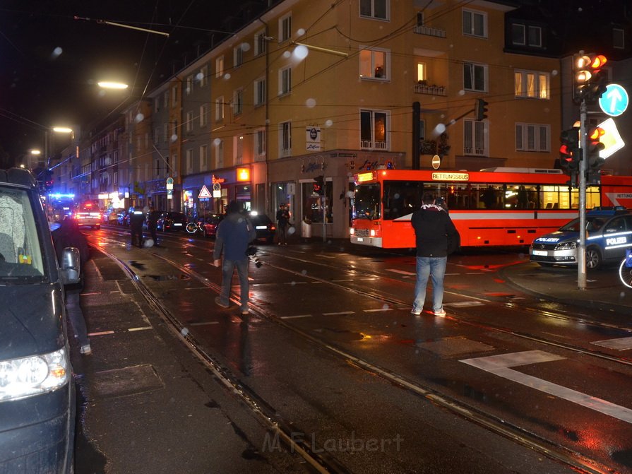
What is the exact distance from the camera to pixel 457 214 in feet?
71.3

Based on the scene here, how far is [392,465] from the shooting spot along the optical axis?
394 centimetres

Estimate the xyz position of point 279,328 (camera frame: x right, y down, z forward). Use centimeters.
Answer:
(-52, 133, 853)

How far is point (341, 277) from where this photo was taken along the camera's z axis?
48.3 feet

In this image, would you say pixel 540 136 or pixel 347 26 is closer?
pixel 347 26

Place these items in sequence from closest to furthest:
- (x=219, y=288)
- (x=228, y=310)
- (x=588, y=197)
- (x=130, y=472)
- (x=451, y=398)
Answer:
(x=130, y=472), (x=451, y=398), (x=228, y=310), (x=219, y=288), (x=588, y=197)

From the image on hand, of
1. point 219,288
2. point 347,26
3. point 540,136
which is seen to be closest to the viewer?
point 219,288

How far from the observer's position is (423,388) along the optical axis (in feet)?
18.4

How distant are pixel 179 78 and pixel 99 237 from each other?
73.1 feet

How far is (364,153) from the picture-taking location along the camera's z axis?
31140mm

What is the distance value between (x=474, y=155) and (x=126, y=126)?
1784 inches

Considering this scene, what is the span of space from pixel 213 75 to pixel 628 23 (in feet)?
94.6

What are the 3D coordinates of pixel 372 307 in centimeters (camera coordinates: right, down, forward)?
(100, 124, 1024)

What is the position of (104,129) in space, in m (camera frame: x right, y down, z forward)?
(-27.53, -13.96, 76.67)

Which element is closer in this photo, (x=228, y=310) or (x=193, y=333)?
(x=193, y=333)

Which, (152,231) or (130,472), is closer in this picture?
(130,472)

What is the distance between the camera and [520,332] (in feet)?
26.9

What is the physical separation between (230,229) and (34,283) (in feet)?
18.9

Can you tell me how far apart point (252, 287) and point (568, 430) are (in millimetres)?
9026

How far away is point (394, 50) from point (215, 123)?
59.8 feet

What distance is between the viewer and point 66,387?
10.5 ft

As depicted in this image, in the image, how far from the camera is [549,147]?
1401 inches

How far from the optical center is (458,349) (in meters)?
7.20
